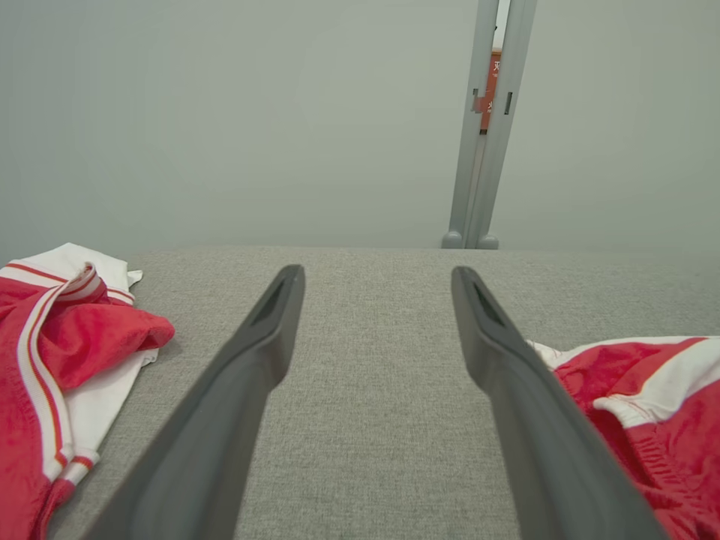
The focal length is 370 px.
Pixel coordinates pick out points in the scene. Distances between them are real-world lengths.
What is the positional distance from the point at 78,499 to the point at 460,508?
19.0 centimetres

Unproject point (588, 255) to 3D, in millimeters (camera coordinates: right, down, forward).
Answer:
(256, -17, 400)

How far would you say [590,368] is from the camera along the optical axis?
19.7 centimetres

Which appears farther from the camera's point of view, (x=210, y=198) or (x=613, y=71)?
(x=210, y=198)

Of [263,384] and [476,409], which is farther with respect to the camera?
[476,409]

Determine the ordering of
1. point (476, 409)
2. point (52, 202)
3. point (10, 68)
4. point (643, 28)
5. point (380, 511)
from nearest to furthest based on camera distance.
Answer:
1. point (380, 511)
2. point (476, 409)
3. point (643, 28)
4. point (10, 68)
5. point (52, 202)

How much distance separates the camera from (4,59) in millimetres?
558

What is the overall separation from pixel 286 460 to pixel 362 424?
1.80 inches

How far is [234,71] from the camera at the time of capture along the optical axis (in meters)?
0.570

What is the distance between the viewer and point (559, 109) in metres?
0.576

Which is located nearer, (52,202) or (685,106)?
(685,106)

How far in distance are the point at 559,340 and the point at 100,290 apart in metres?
0.346

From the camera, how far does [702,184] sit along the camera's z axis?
63.6 cm

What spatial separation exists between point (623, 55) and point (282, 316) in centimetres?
70.6

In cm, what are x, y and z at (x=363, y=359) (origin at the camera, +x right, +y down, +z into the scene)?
(0.3, 6.2, 25.6)

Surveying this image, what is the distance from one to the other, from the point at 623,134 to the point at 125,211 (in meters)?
0.913

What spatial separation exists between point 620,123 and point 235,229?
71.0 centimetres

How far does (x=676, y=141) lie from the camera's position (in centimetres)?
59.5

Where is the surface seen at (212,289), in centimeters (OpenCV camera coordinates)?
(-13.2, 1.8, 33.3)

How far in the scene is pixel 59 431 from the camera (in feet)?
0.660

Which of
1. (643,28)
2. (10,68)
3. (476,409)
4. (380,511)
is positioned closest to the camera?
(380,511)

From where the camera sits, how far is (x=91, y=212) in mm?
703

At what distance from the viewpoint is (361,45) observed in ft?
1.795
